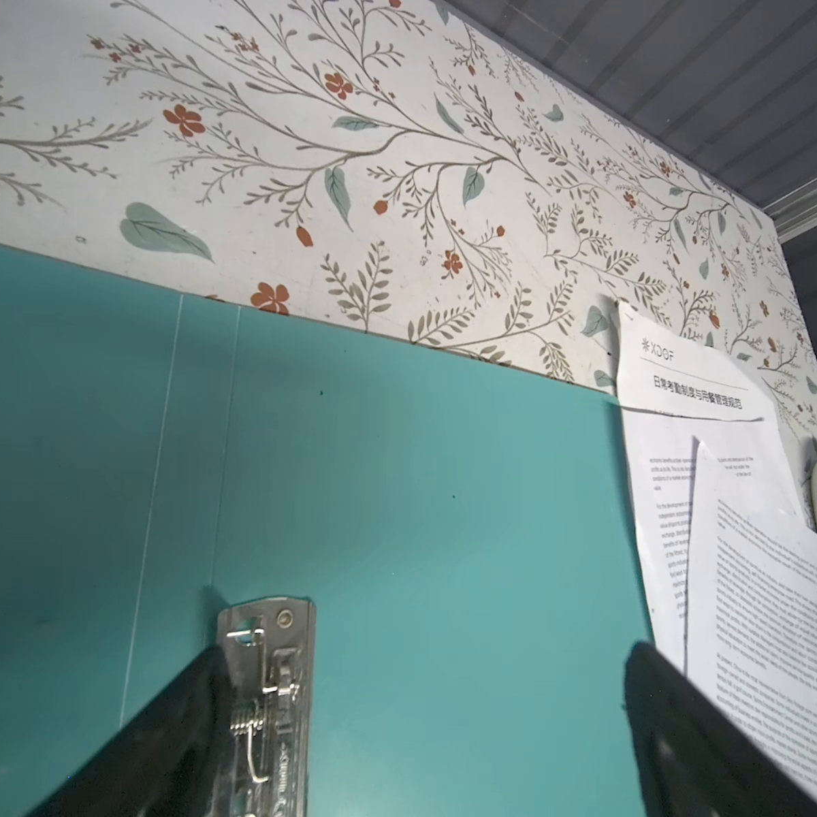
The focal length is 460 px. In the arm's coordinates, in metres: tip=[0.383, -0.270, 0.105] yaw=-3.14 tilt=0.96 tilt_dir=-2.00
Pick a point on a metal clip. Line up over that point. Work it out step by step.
Metal clip: at (269, 680)
Where the gripper would land: (297, 645)
Offset right in the image ≈ -0.009 m
Offset up in the image ≈ -0.010 m
Image right, in the arm's axes = (cos(yaw), sin(yaw)) = (cos(-3.14), sin(-3.14)) = (-1.000, -0.002)
Image up, in the arm's axes = (-sin(yaw), cos(yaw)) = (0.002, -1.000)
Move = offset right × image right + offset up × image up = -0.009 × (-1.000, -0.002) + (-0.010) × (0.002, -1.000) = (0.009, 0.010) m
Goal = tip + move = (0.383, -0.270) + (0.009, 0.010) = (0.392, -0.260) m
Length of the move = √(0.009² + 0.010²) = 0.013 m
Lined up before the move (within 0.02 m)? 0.013 < 0.02, so yes
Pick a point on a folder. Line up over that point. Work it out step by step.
Folder: at (409, 494)
Where the gripper would land: (297, 645)
Offset right in the image ≈ 0.044 m
Offset up in the image ≈ 0.054 m
Image right, in the arm's axes = (cos(yaw), sin(yaw)) = (cos(-3.14), sin(-3.14)) = (-1.000, -0.002)
Image up, in the arm's axes = (-sin(yaw), cos(yaw)) = (0.002, -1.000)
Move = offset right × image right + offset up × image up = 0.044 × (-1.000, -0.002) + 0.054 × (0.002, -1.000) = (-0.044, -0.054) m
Goal = tip + move = (0.383, -0.270) + (-0.044, -0.054) = (0.339, -0.324) m
Length of the move = √((-0.044)² + (-0.054)²) = 0.070 m
Lined up before the move (within 0.02 m)? 0.070 ≥ 0.02, so no
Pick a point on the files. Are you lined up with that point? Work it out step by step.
Files: at (762, 600)
Where the gripper would land: (297, 645)
Offset right in the image ≈ 0.337 m
Offset up in the image ≈ 0.011 m
Image right, in the arm's axes = (cos(yaw), sin(yaw)) = (cos(-3.14), sin(-3.14)) = (-1.000, -0.002)
Image up, in the arm's axes = (-sin(yaw), cos(yaw)) = (0.002, -1.000)
Move = offset right × image right + offset up × image up = 0.337 × (-1.000, -0.002) + 0.011 × (0.002, -1.000) = (-0.337, -0.012) m
Goal = tip + move = (0.383, -0.270) + (-0.337, -0.012) = (0.046, -0.282) m
Length of the move = √((-0.337)² + (-0.012)²) = 0.337 m
Lined up (within 0.02 m)? 0.337 ≥ 0.02, so no
